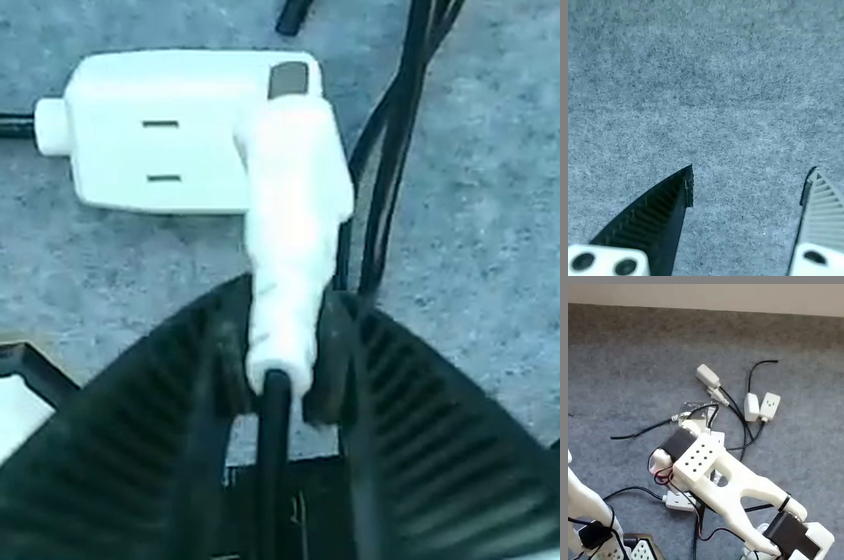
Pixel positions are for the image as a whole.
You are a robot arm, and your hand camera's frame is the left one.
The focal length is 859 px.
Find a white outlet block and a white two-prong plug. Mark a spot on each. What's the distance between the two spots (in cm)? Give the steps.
White outlet block: pixel (170, 132), depth: about 16.3 cm
White two-prong plug: pixel (295, 201), depth: about 12.4 cm
Gap in the image plane: about 2.8 cm
Depth gap = 16.3 - 12.4 = 3.9 cm
Straight-line distance = sqrt(gap in the image plane^2 + depth gap^2) = sqrt(2.8^2 + 3.9^2) = 4.8 cm
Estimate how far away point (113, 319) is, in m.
0.206
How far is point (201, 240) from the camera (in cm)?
19.8
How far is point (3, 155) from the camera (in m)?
0.183
